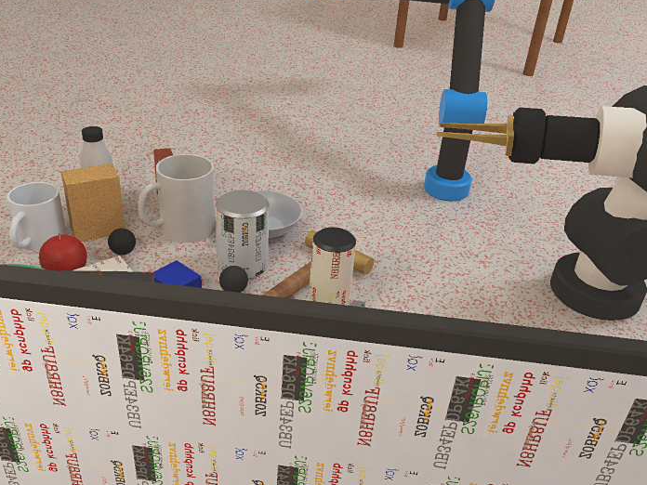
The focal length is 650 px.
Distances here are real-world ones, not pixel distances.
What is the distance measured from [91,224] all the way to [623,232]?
745mm

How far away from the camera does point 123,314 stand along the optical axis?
0.718ft

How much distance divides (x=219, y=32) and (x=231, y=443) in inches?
72.60

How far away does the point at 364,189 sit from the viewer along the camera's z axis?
46.73 inches

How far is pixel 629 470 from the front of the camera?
23.6cm

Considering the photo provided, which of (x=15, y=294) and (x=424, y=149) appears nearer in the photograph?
(x=15, y=294)

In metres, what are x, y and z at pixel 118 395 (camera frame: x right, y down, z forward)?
(-0.076, 0.057, 0.241)

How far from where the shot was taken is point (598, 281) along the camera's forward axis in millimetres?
915

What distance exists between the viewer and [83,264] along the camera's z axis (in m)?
0.898

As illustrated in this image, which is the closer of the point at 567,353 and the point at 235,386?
the point at 567,353

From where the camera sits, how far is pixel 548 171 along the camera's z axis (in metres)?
1.299

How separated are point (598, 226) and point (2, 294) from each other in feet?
2.675

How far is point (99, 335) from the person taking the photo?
225mm

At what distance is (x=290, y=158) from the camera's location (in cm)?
127.0

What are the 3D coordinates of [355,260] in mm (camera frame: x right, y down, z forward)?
(47, 27, 959)

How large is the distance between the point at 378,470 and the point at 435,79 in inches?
61.73

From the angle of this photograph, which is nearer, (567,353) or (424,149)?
(567,353)
